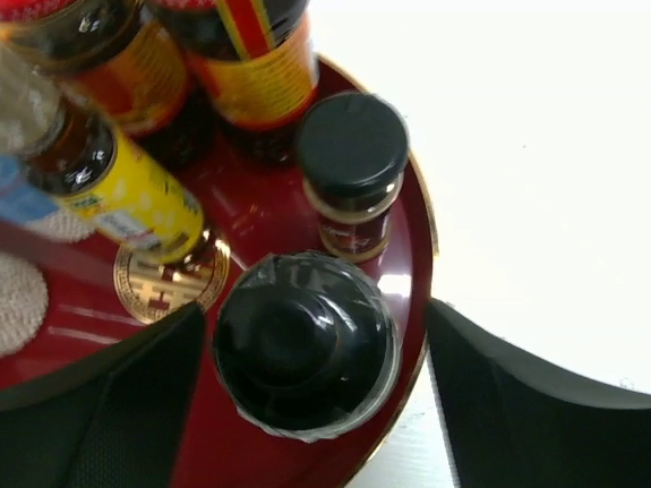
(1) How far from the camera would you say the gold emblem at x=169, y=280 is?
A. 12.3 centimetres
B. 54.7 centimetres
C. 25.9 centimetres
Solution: C
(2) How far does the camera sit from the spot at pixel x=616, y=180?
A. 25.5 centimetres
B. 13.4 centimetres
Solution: A
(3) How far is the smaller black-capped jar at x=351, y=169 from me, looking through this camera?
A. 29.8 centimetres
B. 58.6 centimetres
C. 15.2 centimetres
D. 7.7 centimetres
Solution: C
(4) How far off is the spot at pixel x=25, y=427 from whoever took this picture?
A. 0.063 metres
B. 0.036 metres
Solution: A
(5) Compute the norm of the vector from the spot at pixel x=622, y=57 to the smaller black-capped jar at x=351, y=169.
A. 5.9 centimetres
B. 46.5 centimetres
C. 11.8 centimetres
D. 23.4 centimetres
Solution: D
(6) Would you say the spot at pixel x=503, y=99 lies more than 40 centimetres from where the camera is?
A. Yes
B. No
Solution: B
